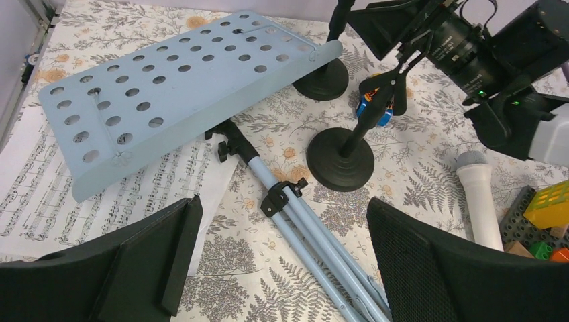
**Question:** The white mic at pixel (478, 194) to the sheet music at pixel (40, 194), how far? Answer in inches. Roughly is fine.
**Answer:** About 25 inches.

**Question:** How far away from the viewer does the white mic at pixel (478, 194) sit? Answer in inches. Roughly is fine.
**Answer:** About 17 inches.

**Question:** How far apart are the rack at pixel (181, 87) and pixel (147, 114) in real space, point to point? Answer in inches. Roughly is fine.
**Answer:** About 3 inches.

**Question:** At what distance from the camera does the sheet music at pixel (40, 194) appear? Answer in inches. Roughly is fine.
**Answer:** About 15 inches.

